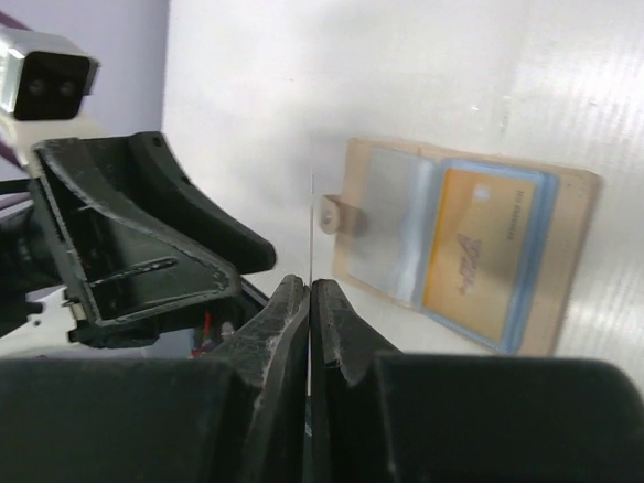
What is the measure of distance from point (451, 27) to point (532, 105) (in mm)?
74

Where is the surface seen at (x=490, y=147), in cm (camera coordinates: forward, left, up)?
(23.4, -9.2, 5.1)

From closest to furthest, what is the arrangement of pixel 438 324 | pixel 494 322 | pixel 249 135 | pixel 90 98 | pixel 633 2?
pixel 633 2 → pixel 494 322 → pixel 438 324 → pixel 249 135 → pixel 90 98

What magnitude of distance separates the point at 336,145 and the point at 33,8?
1.797ft

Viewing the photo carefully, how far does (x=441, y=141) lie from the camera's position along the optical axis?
0.259 m

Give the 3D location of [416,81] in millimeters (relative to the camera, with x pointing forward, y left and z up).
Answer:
(272, -60, 102)

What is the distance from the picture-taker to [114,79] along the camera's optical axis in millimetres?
675

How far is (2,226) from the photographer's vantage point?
0.263 meters

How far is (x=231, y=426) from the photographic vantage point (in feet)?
0.120

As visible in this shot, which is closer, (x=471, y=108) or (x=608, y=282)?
(x=608, y=282)

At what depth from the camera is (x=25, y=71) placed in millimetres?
220

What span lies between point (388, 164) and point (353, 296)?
10.2 cm

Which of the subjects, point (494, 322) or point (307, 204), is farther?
point (307, 204)

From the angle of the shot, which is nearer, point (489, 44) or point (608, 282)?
point (608, 282)

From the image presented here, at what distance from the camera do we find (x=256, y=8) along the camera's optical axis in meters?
0.428

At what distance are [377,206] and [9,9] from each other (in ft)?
2.021

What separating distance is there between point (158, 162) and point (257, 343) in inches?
7.91

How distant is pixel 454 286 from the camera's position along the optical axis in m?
0.248

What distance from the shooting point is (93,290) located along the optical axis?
0.216 m

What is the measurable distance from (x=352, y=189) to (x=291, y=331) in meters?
0.236

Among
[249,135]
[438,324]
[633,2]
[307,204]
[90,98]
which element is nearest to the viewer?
[633,2]

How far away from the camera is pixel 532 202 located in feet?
0.702

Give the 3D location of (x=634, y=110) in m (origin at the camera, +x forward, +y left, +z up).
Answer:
(0.181, -0.132, 0.055)
